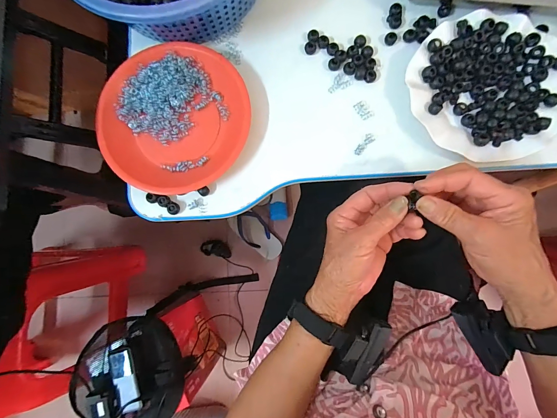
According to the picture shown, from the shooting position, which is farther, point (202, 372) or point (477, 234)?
point (202, 372)

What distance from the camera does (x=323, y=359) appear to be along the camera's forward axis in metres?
0.322

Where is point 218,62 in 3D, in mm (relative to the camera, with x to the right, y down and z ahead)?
(-77, -187, 371)

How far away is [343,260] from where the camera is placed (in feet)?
0.947

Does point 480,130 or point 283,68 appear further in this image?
point 283,68

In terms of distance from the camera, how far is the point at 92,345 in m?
0.666

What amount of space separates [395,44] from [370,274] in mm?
302

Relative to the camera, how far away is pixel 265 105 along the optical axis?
0.391m

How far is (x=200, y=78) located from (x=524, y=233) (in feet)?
1.294

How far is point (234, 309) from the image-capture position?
969 mm

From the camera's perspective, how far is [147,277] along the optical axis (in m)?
0.933

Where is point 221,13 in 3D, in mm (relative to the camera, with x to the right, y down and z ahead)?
(-68, -233, 347)

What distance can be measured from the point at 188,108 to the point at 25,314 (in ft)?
1.886

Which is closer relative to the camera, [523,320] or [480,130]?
[523,320]

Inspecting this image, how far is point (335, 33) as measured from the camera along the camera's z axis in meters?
0.395

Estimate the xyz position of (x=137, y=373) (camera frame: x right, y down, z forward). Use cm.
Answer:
(-30.0, 35.0, 61.9)

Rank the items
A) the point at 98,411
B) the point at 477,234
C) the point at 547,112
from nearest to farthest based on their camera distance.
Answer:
the point at 477,234 → the point at 547,112 → the point at 98,411

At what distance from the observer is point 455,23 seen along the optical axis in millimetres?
359

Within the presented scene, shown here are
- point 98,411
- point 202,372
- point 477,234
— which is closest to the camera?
point 477,234

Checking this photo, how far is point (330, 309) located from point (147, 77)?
36.3 cm

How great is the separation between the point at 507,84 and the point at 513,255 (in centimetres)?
23.6

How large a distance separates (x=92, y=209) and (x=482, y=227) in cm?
127.2

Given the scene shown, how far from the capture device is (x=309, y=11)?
1.318 ft
